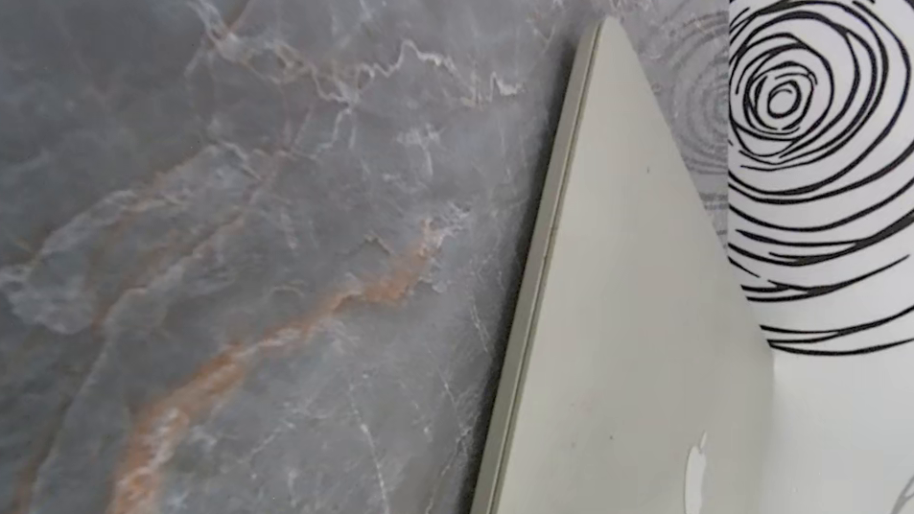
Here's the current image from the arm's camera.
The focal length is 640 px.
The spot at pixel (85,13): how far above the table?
0.000 m
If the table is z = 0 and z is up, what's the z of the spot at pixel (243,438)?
0.000 m
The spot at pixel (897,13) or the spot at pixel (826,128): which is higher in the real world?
The spot at pixel (897,13)
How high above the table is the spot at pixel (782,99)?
0.017 m
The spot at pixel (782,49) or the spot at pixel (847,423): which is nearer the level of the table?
The spot at pixel (782,49)
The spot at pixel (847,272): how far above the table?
0.055 m
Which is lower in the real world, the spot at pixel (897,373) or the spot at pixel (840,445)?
The spot at pixel (840,445)
